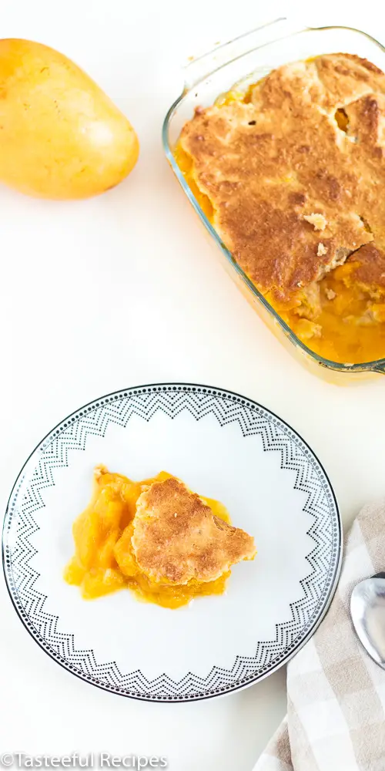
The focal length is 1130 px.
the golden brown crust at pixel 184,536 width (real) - 79 mm.
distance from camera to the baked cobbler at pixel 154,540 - 733 mm.
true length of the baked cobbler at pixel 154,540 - 119 mm.
